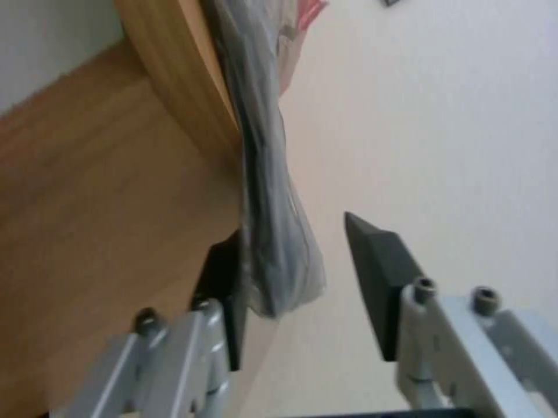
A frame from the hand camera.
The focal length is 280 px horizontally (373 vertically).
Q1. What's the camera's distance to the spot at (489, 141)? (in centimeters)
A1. approximately 37.1cm

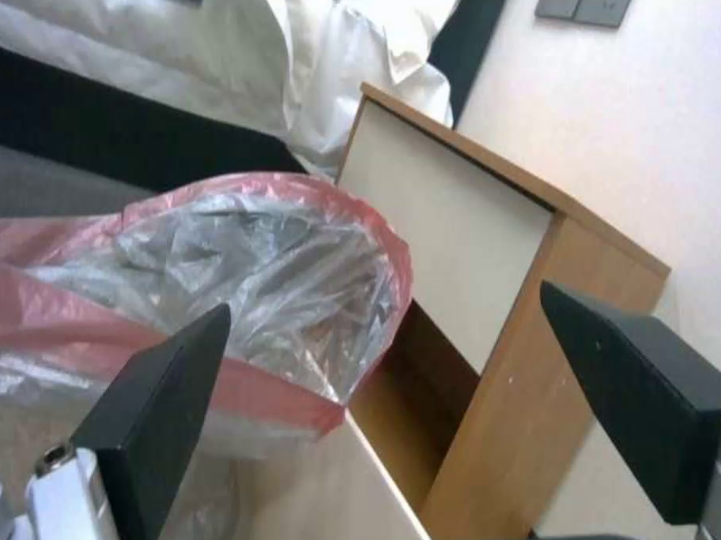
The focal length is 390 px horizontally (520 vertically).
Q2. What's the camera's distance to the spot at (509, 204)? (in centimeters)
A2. approximately 40.6cm

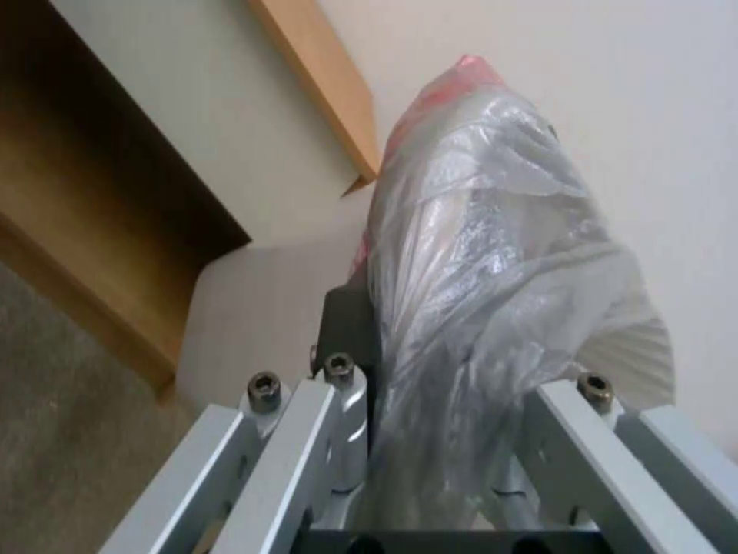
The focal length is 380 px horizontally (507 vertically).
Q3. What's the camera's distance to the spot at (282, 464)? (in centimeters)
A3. approximately 7.0cm

